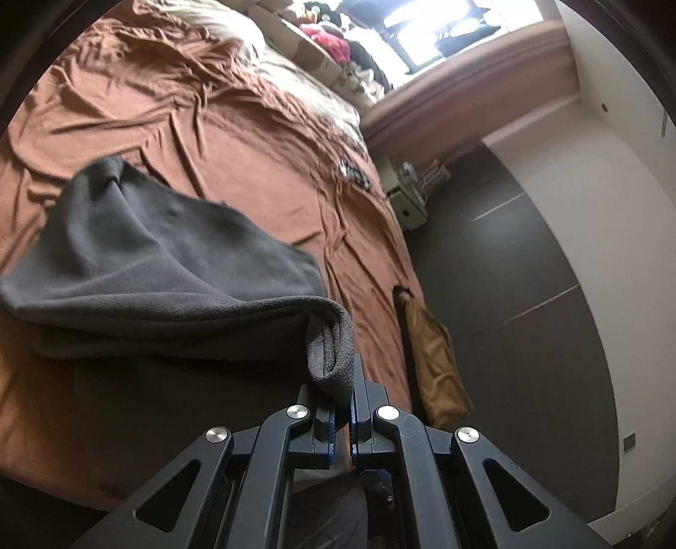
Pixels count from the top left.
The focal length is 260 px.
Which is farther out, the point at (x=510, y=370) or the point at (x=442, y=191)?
The point at (x=442, y=191).
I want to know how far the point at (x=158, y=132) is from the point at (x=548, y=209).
169.6cm.
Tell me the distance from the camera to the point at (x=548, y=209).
108.1cm.
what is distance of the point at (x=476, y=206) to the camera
140.2cm.
